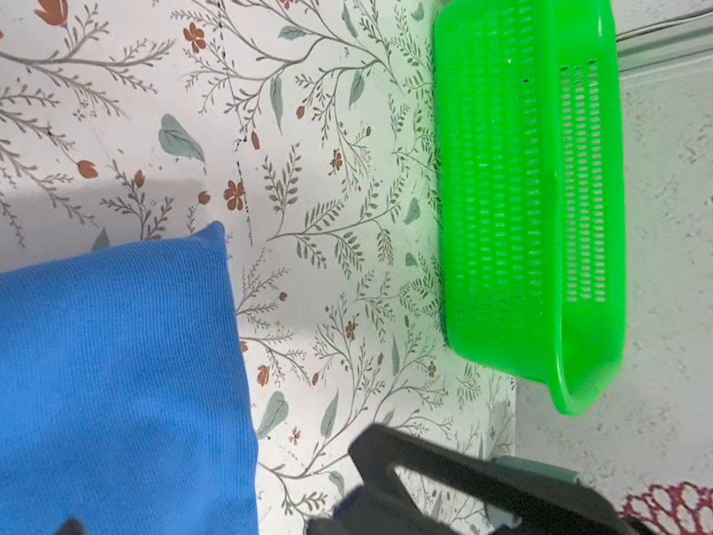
camera depth of the spot at column 529, row 336: 44.3 centimeters
the spot at column 601, row 131 depth estimate: 62.2 centimeters
farther object (the spot at column 685, row 407 | the spot at column 487, row 156): the spot at column 685, row 407
depth reading for the spot at column 204, row 342: 20.0 centimeters
range to the spot at column 561, row 199: 42.5 centimeters
true distance the spot at column 204, row 342 to the spot at column 529, row 336: 30.8 centimeters
